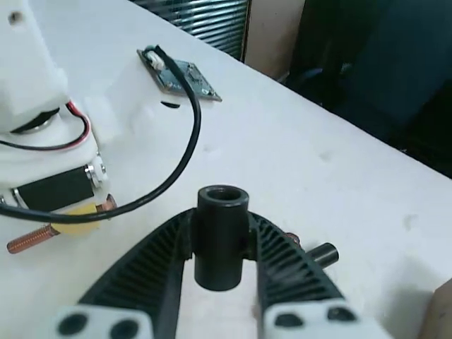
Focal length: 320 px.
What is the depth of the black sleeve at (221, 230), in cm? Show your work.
Actual size: about 4.2 cm
Opposite edges: (221, 185), (221, 291)
Apparent size = 291 - 185 = 106 px
Depth = focal length * actual size / apparent size = 320 * 4.2 / 106 = 12.7 cm
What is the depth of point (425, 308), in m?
0.272
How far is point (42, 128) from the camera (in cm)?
13.4
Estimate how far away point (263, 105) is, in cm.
47.1
